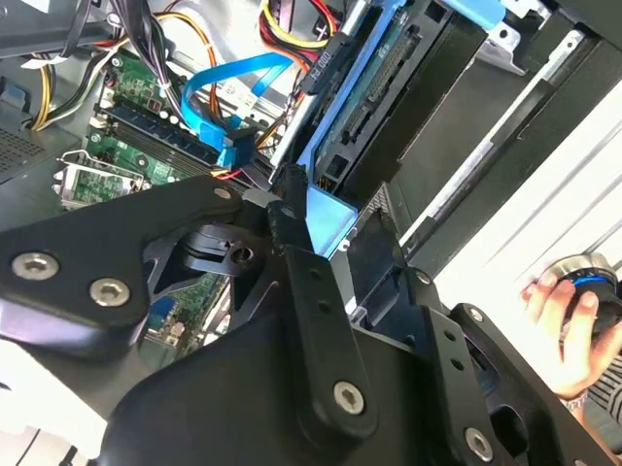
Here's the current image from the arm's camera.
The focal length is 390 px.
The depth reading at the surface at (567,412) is 88 mm.
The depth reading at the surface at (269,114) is 331 mm.
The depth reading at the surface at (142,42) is 234 mm.
